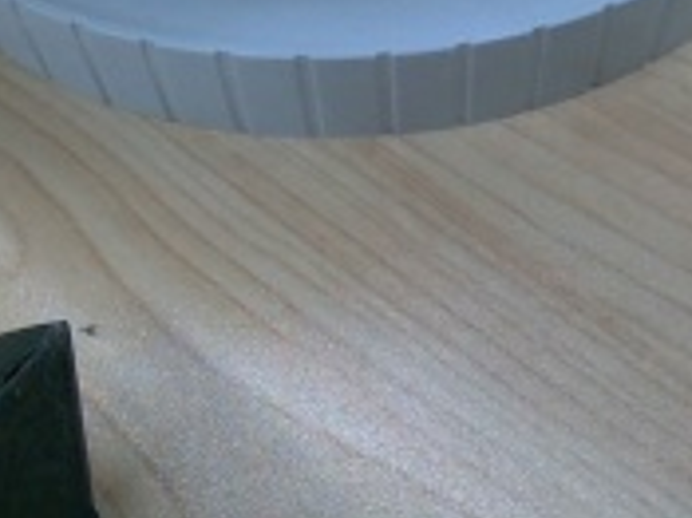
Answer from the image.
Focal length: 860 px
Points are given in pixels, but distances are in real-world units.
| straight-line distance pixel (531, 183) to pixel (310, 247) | 3.1 centimetres |
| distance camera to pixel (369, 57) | 10.8 centimetres |
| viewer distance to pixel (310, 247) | 11.2 centimetres |
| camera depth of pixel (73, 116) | 12.6 centimetres |
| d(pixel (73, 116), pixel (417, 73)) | 5.0 centimetres |
